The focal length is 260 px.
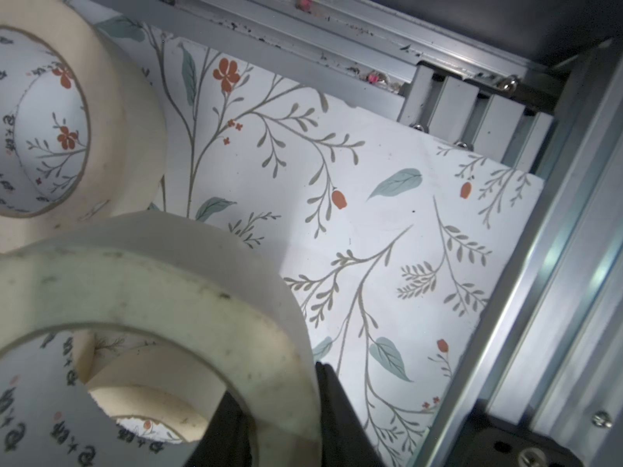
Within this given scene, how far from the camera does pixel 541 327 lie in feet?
0.584

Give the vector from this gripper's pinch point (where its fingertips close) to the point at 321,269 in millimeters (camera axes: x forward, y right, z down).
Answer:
(71, 13, -28)

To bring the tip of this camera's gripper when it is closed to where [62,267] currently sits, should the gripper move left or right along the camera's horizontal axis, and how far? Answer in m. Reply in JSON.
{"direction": "left", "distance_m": 0.048}

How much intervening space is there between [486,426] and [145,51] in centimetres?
30.1

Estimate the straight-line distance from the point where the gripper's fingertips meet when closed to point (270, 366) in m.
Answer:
0.038

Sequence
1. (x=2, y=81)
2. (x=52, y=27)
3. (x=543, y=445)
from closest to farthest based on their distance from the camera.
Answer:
(x=52, y=27) → (x=2, y=81) → (x=543, y=445)

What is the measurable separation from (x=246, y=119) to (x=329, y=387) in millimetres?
136

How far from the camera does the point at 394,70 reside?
17.6cm

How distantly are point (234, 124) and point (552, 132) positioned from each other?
7.84 inches

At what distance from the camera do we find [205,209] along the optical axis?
158 millimetres

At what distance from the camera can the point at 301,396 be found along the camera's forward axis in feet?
0.216

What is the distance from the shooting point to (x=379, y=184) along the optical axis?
0.161 metres

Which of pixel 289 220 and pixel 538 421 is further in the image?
pixel 538 421

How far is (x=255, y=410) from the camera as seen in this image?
2.56 inches

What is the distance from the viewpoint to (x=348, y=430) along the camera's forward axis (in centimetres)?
6.4

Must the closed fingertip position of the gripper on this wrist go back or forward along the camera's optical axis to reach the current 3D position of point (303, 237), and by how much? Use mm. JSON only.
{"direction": "forward", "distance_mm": 68}

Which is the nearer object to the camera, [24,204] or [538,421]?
[24,204]

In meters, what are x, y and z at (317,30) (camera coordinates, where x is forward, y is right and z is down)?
(0.177, 0.003, -0.128)

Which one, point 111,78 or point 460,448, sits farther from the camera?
point 460,448

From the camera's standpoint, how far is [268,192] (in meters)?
0.159

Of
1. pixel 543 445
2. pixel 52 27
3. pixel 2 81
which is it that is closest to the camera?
pixel 52 27

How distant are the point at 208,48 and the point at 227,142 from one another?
5.1 centimetres

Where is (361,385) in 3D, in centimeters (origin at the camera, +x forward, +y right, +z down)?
(17.8, 3.2, 9.3)

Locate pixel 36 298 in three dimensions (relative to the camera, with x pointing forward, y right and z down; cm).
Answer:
(5.6, -6.5, 1.4)

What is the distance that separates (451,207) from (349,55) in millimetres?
113

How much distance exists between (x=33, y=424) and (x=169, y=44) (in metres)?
0.175

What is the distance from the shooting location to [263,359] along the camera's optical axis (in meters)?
0.062
